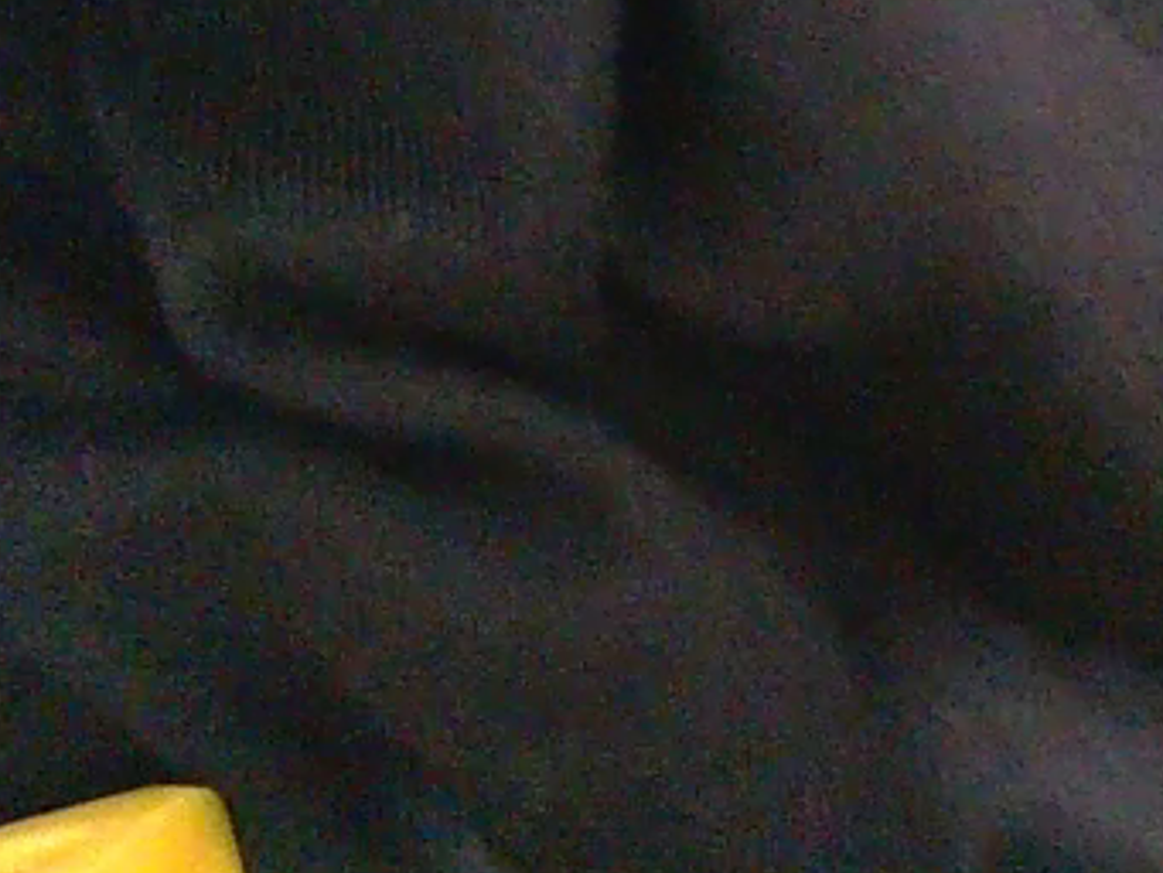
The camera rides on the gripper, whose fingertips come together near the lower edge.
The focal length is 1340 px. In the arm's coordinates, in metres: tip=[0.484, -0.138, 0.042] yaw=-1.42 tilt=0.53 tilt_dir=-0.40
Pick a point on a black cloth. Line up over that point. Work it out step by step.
Black cloth: at (786, 254)
Going straight down, the gripper lands at: (773, 830)
Gap right in the picture ≈ 0.001 m
Gap up in the picture ≈ 0.042 m
Picture right, in the arm's axes = (cos(yaw), sin(yaw)) = (cos(-1.42), sin(-1.42)) = (0.150, -0.989)
Picture up, in the arm's axes = (-sin(yaw), cos(yaw)) = (0.989, 0.150)
Move = gap right * picture right + gap up * picture up = 0.001 * (0.150, -0.989) + 0.042 * (0.989, 0.150) = (0.042, 0.005) m
Goal = tip + move = (0.484, -0.138) + (0.042, 0.005) = (0.526, -0.133) m
Length of the move = sqrt(0.042^2 + 0.005^2) = 0.042 m
Lined up before the move (within 0.02 m)? 0.042 >= 0.02, so no
